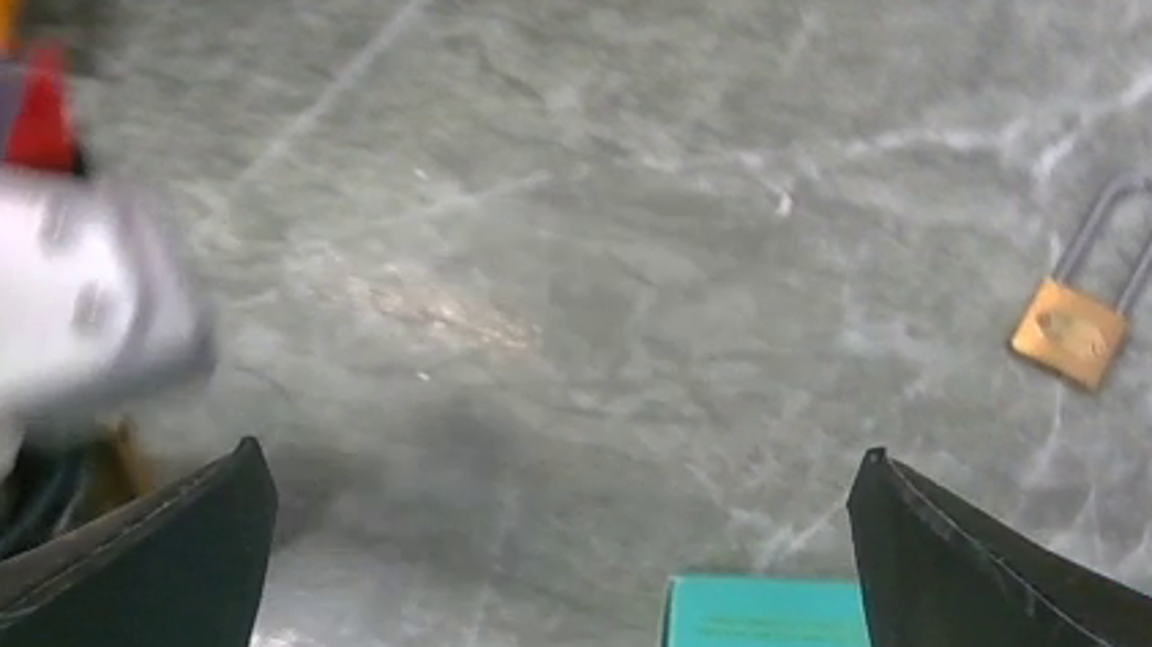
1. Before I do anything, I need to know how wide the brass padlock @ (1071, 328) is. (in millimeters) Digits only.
27
